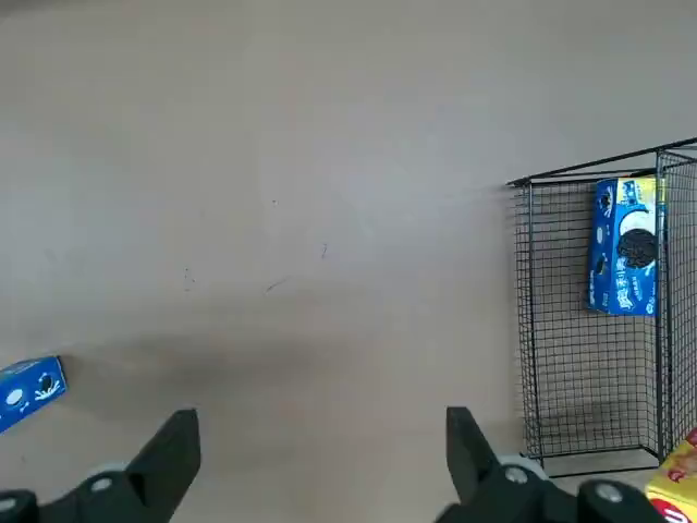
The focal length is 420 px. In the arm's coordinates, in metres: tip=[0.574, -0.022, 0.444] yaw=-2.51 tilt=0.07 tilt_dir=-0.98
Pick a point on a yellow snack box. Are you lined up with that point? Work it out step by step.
Yellow snack box: pixel (671, 489)
Spot straight below the gripper: (344, 289)
Offset right in the image ≈ 0.273 m
Offset up in the image ≈ -0.142 m
Image right, in the arm's axes = (cos(yaw), sin(yaw)) = (cos(-2.51), sin(-2.51)) = (-0.807, -0.590)
Image up, in the arm's axes = (-sin(yaw), cos(yaw)) = (0.590, -0.807)
Move = offset right · image right + offset up · image up = 0.273 · (-0.807, -0.590) + (-0.142) · (0.590, -0.807) = (-0.304, -0.046) m
Target = tip + move = (0.574, -0.022) + (-0.304, -0.046) = (0.270, -0.068) m
Distance to move = √((-0.304)² + (-0.046)²) = 0.307 m
Lined up (within 0.02 m)? 0.307 ≥ 0.02, so no
